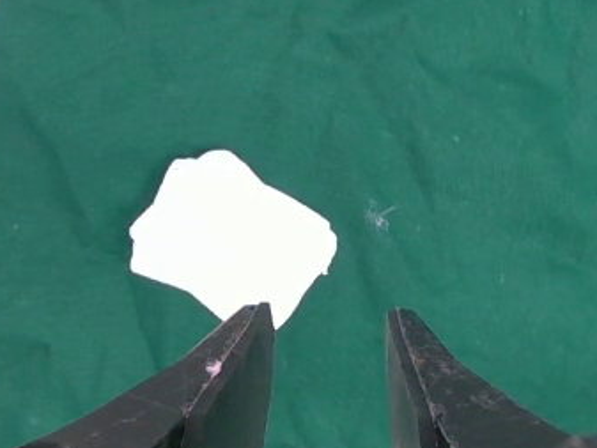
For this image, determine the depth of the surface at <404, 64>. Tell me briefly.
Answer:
From where the picture was taken, the surface at <404, 64> is about 27.8 centimetres away.
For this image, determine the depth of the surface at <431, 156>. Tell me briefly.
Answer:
From where the picture was taken, the surface at <431, 156> is about 28.7 centimetres away.
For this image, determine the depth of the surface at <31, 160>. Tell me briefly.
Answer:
From where the picture was taken, the surface at <31, 160> is about 26.0 centimetres away.
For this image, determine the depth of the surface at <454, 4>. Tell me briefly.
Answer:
From where the picture was taken, the surface at <454, 4> is about 27.7 centimetres away.
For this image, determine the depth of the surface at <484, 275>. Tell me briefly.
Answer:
From where the picture was taken, the surface at <484, 275> is about 30.2 centimetres away.
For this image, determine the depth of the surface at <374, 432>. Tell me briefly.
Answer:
From where the picture was taken, the surface at <374, 432> is about 30.6 centimetres away.
